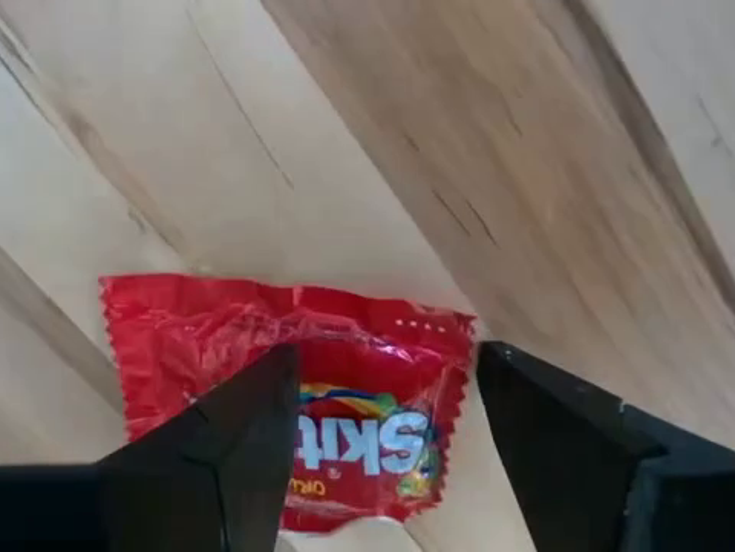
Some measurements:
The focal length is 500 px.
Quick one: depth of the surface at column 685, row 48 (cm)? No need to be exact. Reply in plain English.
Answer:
Around 8 cm.
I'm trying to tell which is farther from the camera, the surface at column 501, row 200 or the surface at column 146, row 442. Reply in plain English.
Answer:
Looks like the surface at column 501, row 200.
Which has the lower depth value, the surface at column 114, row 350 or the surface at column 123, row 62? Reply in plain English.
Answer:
The surface at column 123, row 62 is closest.
